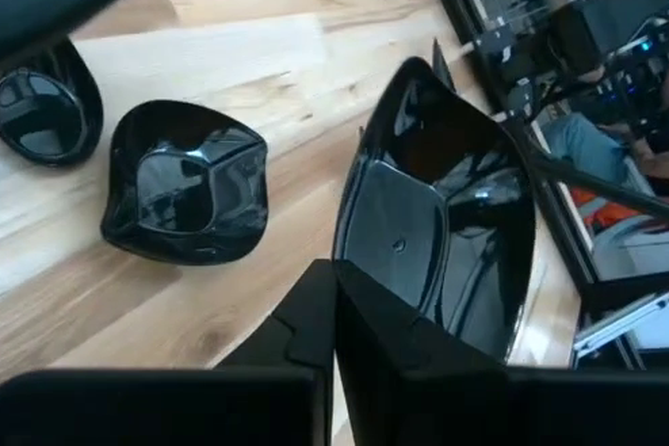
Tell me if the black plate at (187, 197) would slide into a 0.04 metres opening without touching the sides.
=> No
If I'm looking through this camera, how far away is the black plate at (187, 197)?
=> Depth: 0.225 metres.
